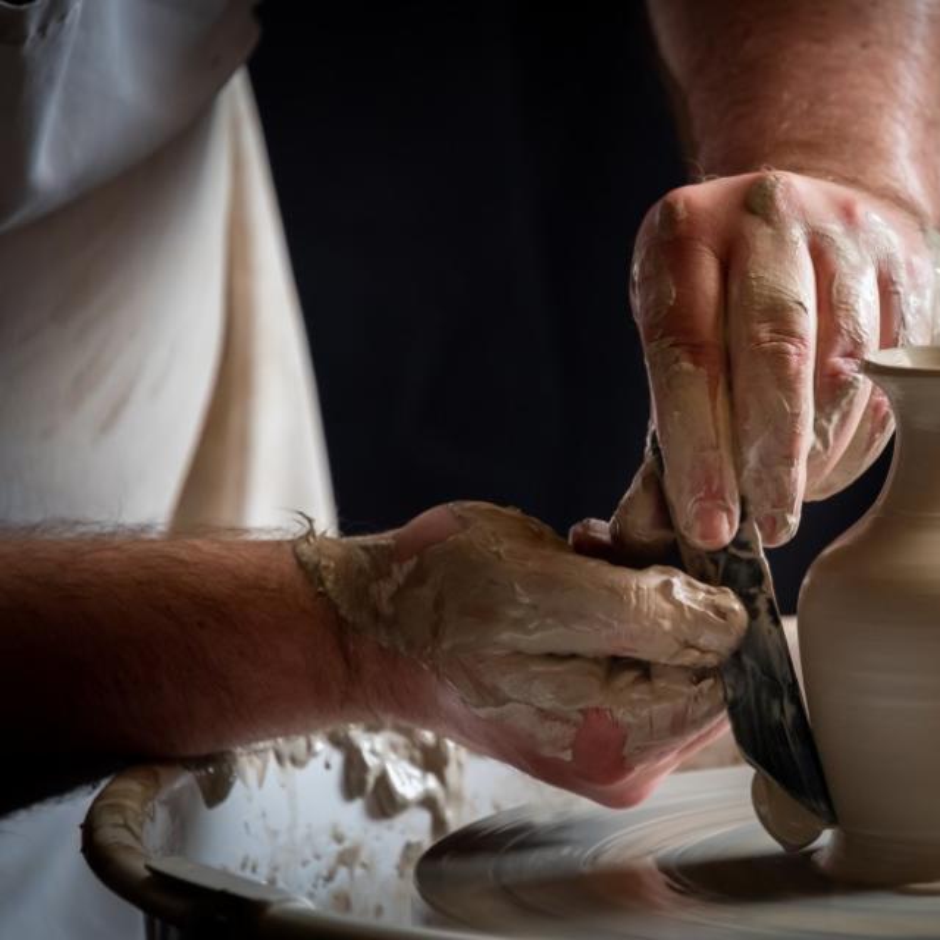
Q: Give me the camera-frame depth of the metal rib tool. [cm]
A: 84.8 cm.
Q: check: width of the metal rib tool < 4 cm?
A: Yep.
